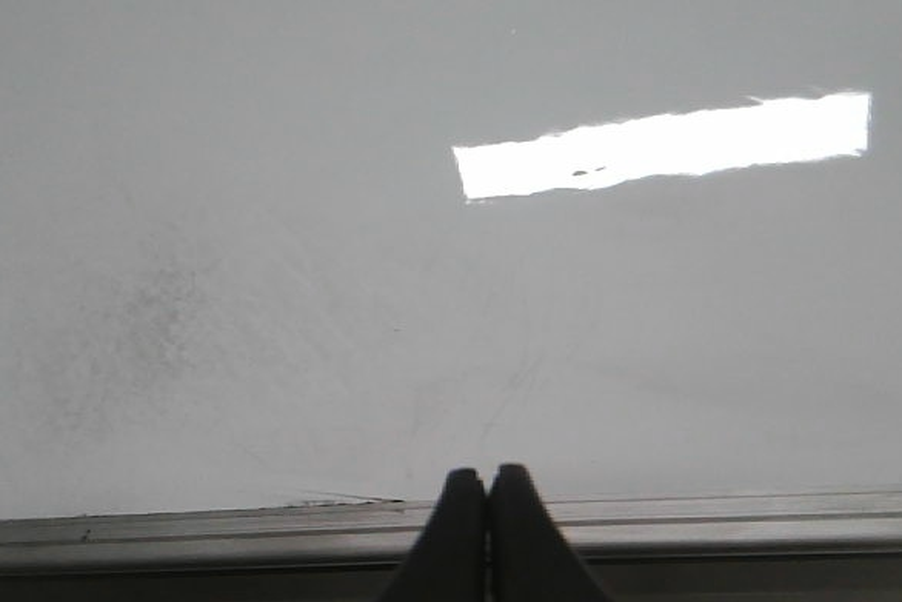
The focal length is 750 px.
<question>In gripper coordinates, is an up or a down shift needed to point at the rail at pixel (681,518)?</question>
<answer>down</answer>
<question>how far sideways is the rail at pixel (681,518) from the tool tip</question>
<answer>69 mm right</answer>
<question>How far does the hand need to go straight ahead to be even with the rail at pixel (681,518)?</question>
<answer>123 mm</answer>
